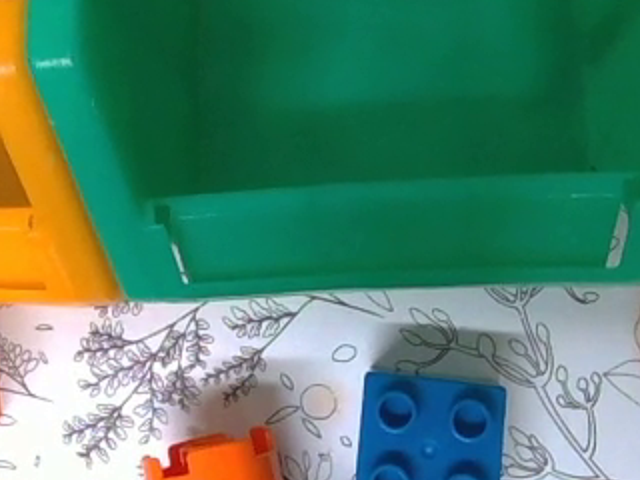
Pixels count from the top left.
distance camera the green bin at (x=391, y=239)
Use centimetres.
Maybe 16.2 cm.
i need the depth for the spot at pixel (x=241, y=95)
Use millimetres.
Close to 205 mm.
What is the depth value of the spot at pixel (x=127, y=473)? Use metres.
Roughly 0.203 m.
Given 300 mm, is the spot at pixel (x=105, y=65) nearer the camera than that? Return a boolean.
true
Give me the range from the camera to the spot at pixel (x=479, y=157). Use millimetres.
I'd estimate 197 mm.
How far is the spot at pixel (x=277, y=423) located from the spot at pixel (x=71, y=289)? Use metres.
Approximately 0.063 m.
